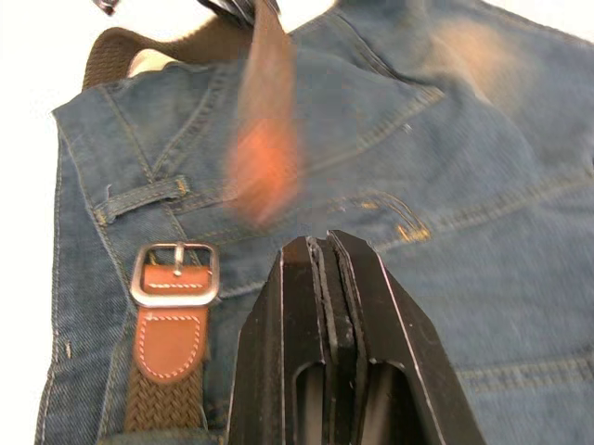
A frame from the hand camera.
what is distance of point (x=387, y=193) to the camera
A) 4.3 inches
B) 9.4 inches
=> B
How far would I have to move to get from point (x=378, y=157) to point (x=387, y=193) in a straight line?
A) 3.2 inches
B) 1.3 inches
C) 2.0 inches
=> B
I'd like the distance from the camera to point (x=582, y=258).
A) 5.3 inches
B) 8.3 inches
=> B
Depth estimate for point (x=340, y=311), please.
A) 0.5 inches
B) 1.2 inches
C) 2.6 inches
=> C
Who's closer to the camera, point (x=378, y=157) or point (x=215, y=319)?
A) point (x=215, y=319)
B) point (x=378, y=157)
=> A
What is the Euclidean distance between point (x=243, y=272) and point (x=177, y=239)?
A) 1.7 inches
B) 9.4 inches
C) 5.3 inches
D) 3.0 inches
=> A
